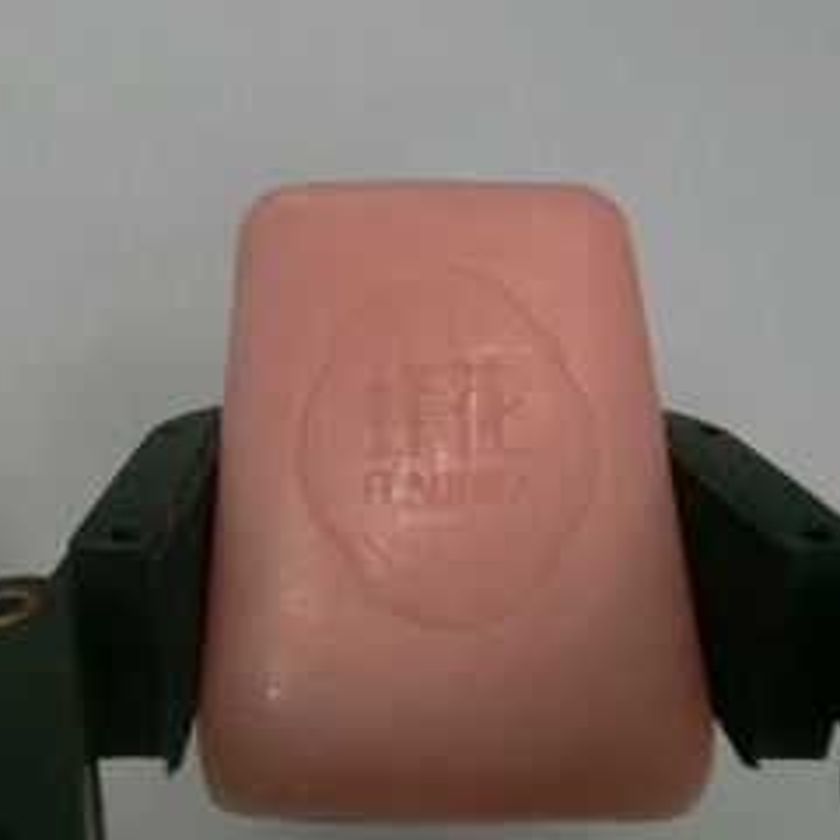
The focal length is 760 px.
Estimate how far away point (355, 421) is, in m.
0.083
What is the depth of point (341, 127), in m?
0.229
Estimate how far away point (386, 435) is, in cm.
8.2
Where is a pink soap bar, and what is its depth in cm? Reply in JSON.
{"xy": [456, 680], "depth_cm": 7.4}
